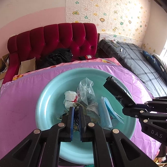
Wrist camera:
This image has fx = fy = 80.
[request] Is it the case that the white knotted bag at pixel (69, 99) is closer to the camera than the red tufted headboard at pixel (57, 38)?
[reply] yes
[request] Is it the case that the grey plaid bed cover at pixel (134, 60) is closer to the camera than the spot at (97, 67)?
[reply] no
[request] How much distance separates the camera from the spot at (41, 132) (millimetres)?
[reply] 57 millimetres
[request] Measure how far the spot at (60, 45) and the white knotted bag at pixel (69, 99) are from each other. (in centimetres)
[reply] 88.3 centimetres
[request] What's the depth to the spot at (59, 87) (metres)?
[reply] 0.236 metres
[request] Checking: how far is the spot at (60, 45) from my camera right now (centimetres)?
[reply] 89.5 centimetres
